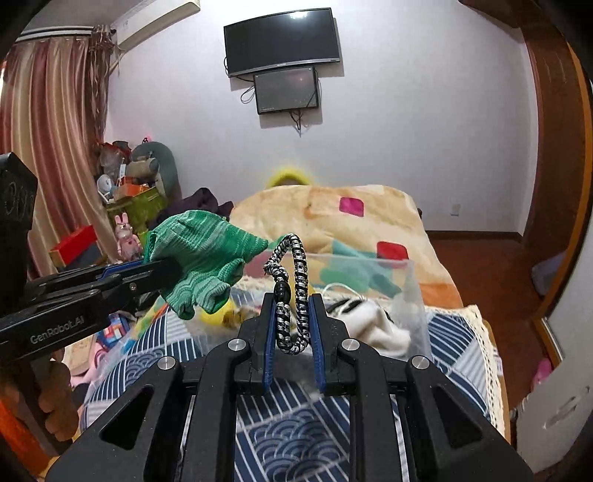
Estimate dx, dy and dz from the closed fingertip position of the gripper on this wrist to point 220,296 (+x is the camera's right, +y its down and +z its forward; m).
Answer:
(-0.048, -0.003, 0.018)

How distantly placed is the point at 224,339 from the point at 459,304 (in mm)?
456

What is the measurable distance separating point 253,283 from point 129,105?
6.887 ft

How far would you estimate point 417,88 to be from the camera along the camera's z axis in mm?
1039

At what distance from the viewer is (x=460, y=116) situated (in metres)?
1.049

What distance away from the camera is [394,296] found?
0.967 ft

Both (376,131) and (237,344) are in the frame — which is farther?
(376,131)

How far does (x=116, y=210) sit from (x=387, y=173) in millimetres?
1949

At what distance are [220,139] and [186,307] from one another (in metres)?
1.582

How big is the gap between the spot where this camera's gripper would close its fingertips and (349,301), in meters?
0.153

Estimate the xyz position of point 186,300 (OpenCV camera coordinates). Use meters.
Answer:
(-0.071, 0.037, 0.143)

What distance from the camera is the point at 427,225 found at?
1517 millimetres

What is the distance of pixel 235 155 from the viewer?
1.494 meters

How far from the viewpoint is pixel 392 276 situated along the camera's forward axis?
0.284m

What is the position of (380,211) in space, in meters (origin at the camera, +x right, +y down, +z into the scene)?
(0.300, -0.117, 0.716)

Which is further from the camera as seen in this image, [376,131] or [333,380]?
[376,131]

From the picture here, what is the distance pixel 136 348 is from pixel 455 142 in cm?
184.7

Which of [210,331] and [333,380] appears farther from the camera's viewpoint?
[210,331]

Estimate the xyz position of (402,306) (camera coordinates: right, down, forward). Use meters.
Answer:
(0.146, 0.078, 0.266)

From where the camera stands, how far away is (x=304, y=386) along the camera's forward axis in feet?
0.683

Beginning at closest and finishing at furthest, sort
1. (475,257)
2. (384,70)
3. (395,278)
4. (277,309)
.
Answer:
(277,309) < (395,278) < (384,70) < (475,257)

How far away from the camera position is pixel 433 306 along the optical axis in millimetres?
386

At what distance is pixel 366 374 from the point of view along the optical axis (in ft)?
0.206

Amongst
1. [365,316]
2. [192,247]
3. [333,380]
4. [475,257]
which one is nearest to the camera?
[333,380]

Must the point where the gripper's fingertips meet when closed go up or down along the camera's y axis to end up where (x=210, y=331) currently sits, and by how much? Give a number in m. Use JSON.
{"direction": "down", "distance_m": 0.048}

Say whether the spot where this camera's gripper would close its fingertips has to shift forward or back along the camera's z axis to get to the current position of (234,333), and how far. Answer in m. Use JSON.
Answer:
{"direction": "forward", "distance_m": 0.063}

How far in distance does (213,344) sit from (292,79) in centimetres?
142.6
